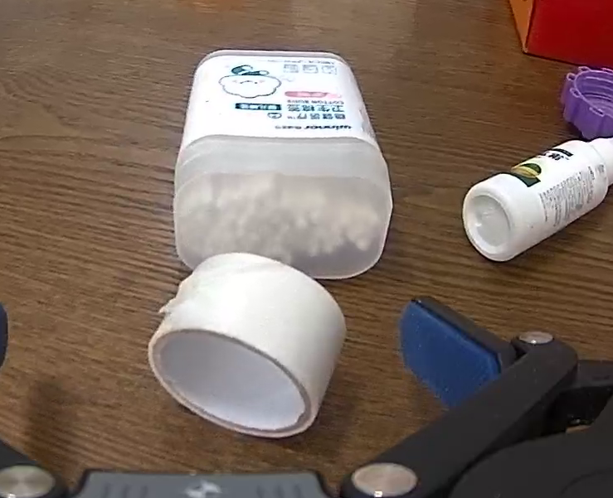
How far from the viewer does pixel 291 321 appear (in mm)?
138

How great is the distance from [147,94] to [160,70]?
0.072ft

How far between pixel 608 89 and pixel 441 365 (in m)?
0.22

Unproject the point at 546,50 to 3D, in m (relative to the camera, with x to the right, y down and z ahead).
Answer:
(0.139, -0.106, 0.319)

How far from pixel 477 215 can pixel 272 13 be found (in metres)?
0.19

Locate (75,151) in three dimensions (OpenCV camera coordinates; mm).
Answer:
(-92, -38, 232)

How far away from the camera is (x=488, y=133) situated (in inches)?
10.45

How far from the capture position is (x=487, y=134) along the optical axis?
0.27 m

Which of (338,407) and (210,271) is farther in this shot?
(338,407)

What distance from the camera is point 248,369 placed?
0.14 meters

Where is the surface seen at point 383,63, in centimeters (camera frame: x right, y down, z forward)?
(4.1, -9.2, 30.3)

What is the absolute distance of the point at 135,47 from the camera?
29.5cm

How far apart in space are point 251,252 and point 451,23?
0.776ft

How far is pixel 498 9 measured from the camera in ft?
1.22

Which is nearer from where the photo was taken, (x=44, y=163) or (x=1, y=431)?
(x=1, y=431)

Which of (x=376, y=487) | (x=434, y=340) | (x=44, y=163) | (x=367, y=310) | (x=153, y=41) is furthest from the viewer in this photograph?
(x=153, y=41)

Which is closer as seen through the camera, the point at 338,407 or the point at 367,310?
the point at 338,407

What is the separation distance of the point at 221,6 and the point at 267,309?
0.834ft

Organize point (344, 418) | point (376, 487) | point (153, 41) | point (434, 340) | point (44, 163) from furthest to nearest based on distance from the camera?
point (153, 41), point (44, 163), point (344, 418), point (434, 340), point (376, 487)

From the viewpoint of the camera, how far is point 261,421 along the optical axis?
152mm

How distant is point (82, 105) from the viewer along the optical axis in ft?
0.84

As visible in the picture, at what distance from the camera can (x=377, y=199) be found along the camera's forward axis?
0.588ft
